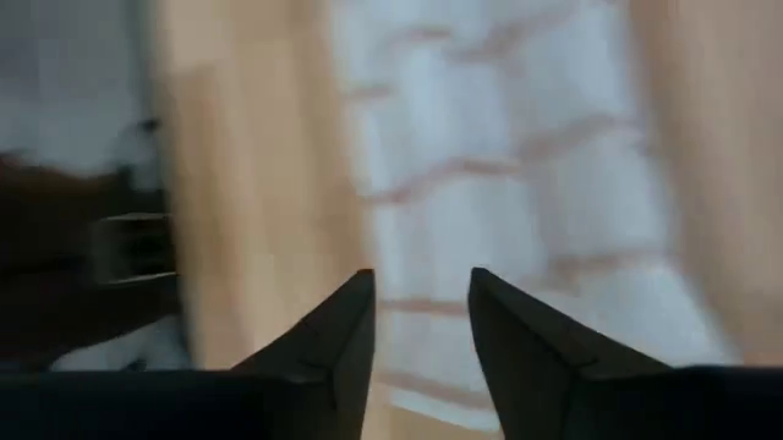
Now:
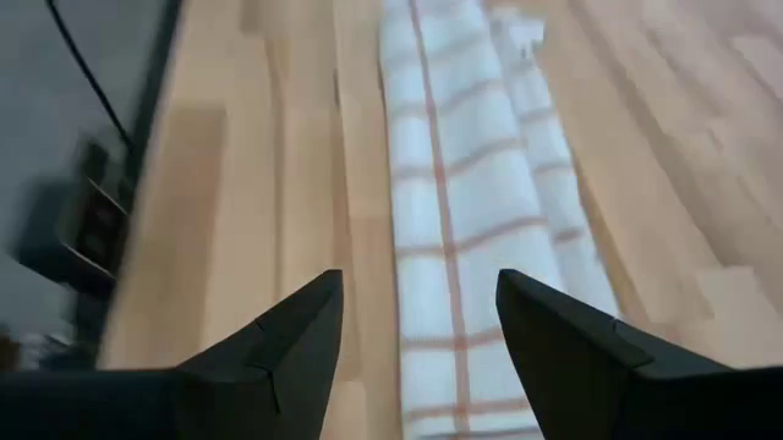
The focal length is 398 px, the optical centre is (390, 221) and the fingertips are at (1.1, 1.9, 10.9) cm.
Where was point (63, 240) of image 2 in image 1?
[111, 279]
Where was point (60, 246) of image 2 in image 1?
[111, 284]
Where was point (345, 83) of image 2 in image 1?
out of view
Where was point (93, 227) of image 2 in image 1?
[144, 248]
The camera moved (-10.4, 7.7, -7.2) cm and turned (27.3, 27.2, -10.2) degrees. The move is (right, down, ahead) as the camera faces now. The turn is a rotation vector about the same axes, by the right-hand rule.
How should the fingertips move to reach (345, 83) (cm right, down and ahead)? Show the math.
In image 1: out of view, so can't triangulate
Depth by eye ≈ 32.1 cm
Right of the camera = (x - centre x) × depth / focal length = (345 - 390) × 32.1 / 398 = -3.6 cm
Down from the camera = (y - centre y) × depth / focal length = (83 - 221) × 32.1 / 398 = -11.1 cm
From the fingertips = (right, down, depth) - fingertips = (-3.6, -11.1, 32.1) - (1.1, 1.9, 10.9) = (-4.7, -13.0, 21.2) cm
Between the fingers? no
